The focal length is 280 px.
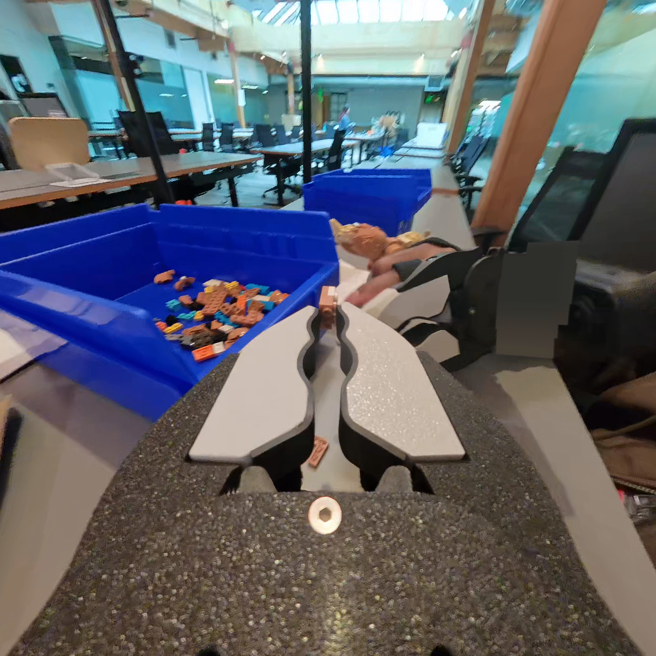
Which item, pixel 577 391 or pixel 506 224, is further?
pixel 506 224

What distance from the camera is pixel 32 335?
237mm

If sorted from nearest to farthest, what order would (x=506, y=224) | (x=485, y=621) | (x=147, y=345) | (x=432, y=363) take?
1. (x=485, y=621)
2. (x=432, y=363)
3. (x=147, y=345)
4. (x=506, y=224)

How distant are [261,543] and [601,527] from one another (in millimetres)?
278

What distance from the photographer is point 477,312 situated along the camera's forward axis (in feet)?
0.68

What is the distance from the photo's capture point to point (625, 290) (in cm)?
13.6

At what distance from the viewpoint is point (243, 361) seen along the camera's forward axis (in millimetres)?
91

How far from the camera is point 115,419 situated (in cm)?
25.3

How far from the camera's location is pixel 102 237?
13.24 inches

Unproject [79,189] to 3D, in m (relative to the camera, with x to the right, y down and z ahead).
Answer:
(-1.231, -0.687, 1.361)

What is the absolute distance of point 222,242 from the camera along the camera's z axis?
352 millimetres

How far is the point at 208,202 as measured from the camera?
4.04 m

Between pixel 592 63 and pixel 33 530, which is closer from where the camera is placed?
pixel 33 530

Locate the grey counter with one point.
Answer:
(515, 426)

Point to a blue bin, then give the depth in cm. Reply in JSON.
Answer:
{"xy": [106, 312], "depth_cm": 14.1}

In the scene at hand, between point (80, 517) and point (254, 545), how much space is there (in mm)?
236

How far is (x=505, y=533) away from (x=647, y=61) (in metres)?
4.35

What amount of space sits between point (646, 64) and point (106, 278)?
4341 mm

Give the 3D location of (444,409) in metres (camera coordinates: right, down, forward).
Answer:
(0.031, 0.022, 0.074)
